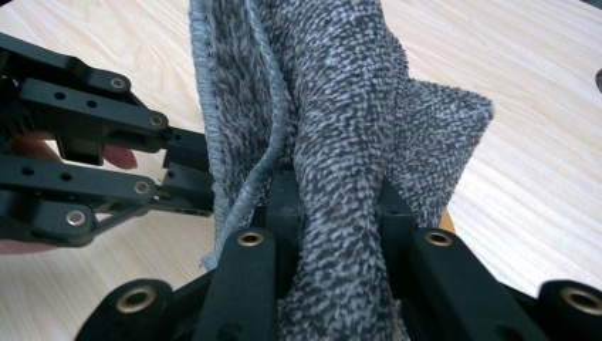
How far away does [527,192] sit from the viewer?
0.235m

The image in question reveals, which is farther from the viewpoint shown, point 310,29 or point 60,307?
point 60,307

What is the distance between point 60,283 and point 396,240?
0.247m

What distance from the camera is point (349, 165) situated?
0.246 ft

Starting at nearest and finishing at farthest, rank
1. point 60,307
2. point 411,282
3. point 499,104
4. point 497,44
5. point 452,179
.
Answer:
point 411,282, point 452,179, point 60,307, point 499,104, point 497,44

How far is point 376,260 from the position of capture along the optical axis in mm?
69

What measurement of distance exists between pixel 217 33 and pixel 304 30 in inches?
0.96

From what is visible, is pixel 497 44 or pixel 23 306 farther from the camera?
pixel 497 44

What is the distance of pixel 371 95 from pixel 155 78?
0.908 ft

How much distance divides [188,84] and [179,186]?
0.179 meters

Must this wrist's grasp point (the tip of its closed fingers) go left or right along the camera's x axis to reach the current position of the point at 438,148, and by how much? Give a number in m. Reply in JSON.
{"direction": "right", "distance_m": 0.039}

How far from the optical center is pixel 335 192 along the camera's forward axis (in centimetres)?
7.3

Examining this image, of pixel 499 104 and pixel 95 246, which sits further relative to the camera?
pixel 499 104

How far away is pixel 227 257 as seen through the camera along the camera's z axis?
0.212 feet

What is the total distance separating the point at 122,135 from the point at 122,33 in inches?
9.42

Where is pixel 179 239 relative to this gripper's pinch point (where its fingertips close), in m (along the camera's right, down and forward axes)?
(-0.098, 0.044, 0.115)

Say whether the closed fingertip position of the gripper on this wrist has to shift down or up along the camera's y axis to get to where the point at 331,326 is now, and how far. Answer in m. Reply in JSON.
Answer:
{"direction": "down", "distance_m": 0.026}

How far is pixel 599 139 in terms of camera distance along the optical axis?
0.253 metres

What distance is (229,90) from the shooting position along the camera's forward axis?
9.0 centimetres

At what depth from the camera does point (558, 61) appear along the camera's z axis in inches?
11.50

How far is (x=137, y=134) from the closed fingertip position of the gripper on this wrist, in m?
0.109

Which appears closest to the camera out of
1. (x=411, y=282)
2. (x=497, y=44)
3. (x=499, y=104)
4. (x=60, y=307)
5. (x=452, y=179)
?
(x=411, y=282)

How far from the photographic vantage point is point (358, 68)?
0.080 m

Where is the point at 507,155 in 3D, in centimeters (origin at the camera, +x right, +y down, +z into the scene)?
(16.8, -1.2, 24.9)

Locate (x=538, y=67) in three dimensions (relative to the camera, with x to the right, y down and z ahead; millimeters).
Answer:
(225, -97, 289)

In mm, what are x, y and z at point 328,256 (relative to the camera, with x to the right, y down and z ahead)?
(6, 19, 69)
